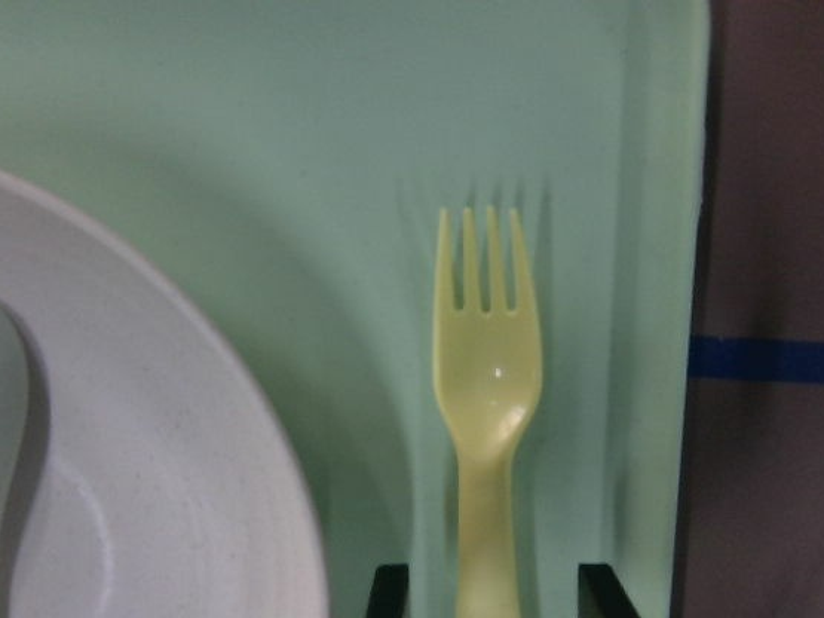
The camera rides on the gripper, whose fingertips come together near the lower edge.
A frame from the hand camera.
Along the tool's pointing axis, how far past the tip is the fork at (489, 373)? Roughly 1cm
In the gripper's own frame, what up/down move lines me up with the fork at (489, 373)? Up 5cm
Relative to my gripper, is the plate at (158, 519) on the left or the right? Left
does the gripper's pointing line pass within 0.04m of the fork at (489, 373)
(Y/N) N
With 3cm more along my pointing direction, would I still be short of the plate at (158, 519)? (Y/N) N
